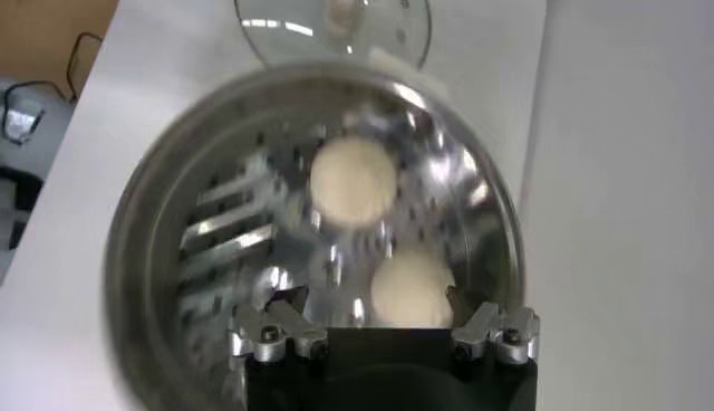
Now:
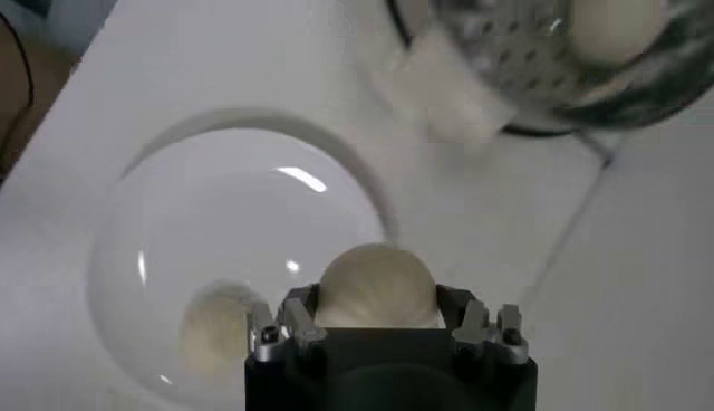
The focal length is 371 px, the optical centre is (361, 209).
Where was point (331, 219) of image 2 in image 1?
out of view
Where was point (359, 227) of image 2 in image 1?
out of view
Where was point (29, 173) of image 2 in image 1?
out of view
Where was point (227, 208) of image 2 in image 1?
out of view
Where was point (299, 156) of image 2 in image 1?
out of view
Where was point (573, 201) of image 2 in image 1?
hidden
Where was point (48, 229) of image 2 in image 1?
out of view
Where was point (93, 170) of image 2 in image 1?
out of view
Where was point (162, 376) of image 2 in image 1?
out of view
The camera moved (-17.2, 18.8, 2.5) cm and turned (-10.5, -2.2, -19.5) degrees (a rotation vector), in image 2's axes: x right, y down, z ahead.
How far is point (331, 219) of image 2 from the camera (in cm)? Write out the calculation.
Same point in image 1: out of view, so can't triangulate
Estimated depth ≈ 42.6 cm
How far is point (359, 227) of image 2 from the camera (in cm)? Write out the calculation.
Same point in image 1: out of view, so can't triangulate
Estimated depth ≈ 43.1 cm
